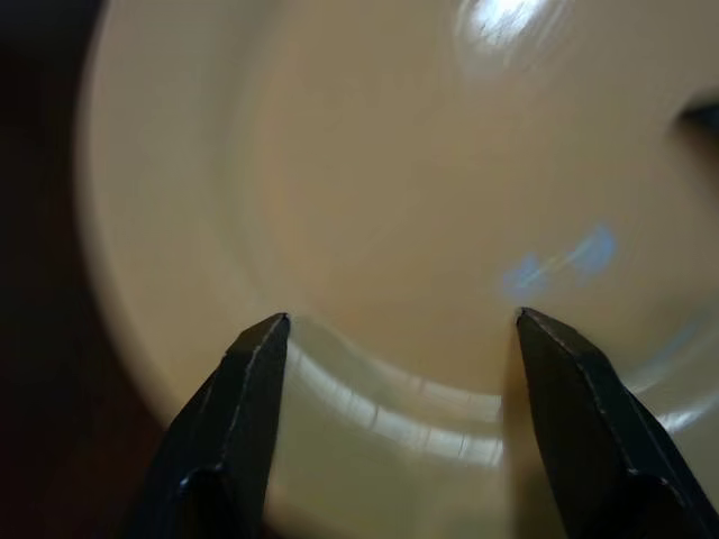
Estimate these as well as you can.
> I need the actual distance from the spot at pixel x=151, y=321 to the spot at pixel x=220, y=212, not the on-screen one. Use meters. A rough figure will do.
roughly 0.03 meters
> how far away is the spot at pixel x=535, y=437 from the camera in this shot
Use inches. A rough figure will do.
roughly 4 inches
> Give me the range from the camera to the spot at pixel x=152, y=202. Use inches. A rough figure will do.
roughly 5 inches
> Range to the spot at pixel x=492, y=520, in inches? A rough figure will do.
roughly 4 inches
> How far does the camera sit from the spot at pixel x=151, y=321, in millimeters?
roughly 115 millimeters
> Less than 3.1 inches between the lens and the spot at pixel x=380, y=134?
no
